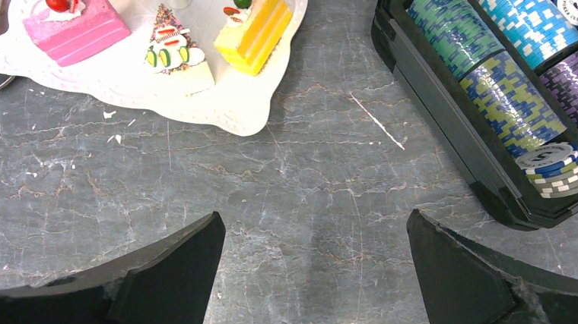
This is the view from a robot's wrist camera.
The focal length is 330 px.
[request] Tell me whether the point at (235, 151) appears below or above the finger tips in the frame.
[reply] above
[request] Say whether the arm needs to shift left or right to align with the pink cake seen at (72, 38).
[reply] left
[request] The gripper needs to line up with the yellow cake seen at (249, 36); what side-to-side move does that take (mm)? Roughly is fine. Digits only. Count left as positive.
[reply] 52
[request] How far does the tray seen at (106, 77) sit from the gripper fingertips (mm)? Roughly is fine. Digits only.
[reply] 248
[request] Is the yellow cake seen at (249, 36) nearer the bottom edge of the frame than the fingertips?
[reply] no
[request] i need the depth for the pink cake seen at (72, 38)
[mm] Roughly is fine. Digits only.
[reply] 268
